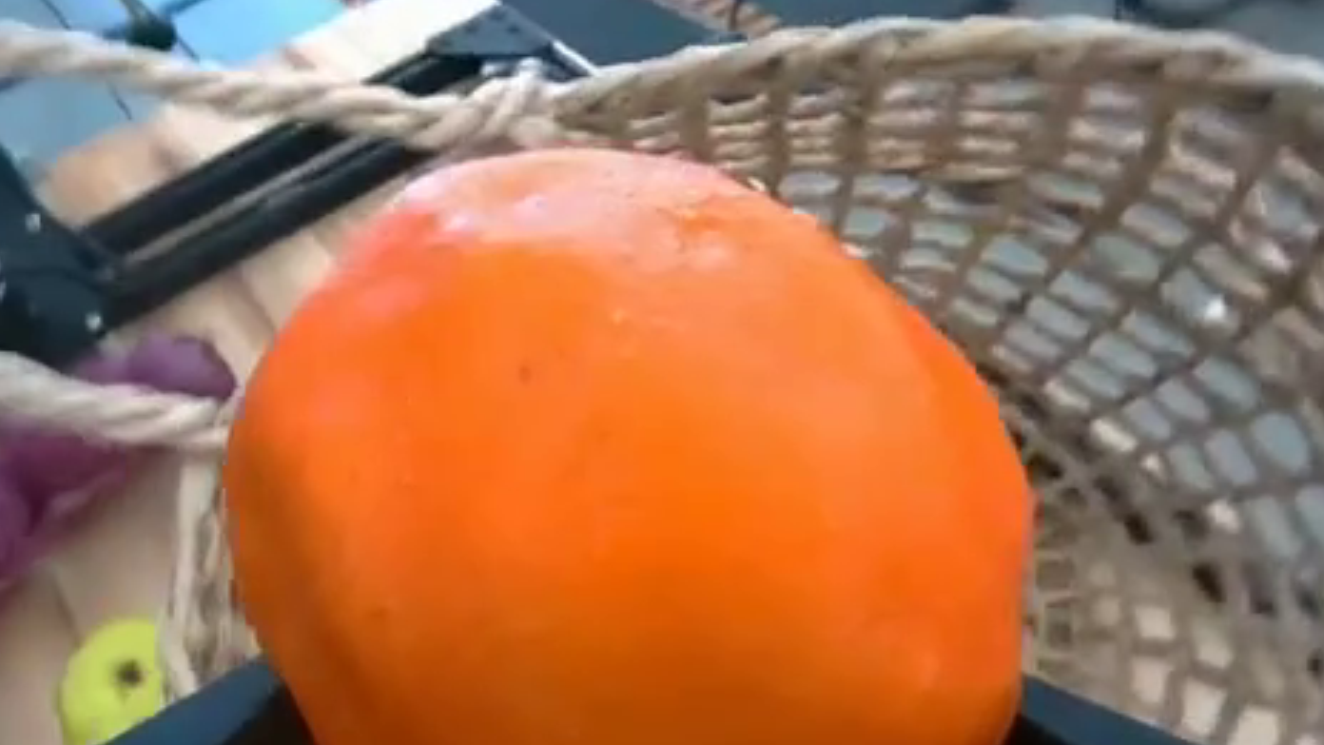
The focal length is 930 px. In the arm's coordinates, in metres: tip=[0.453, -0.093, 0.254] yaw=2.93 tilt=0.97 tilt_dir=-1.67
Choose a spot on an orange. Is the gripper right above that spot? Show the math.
Orange: pixel (626, 543)
Going straight down, the gripper lands at: (618, 661)
Gap right in the image ≈ 0.003 m
Gap up in the image ≈ -0.012 m, after correcting for the viewing angle (in raw pixels, the point is above the landing spot)
Image right, in the arm's axes = (cos(yaw), sin(yaw)) = (cos(2.93), sin(2.93)) = (-0.978, 0.210)
Image up, in the arm's axes = (-sin(yaw), cos(yaw)) = (-0.210, -0.978)
Move = gap right × image right + gap up × image up = 0.003 × (-0.978, 0.210) + (-0.012) × (-0.210, -0.978) = (0.000, 0.012) m
Target = tip + move = (0.453, -0.093) + (0.000, 0.012) = (0.453, -0.081) m
Distance to move = √(0.000² + 0.012²) = 0.012 m
Lined up (within 0.02 m)? 0.012 < 0.02, so yes
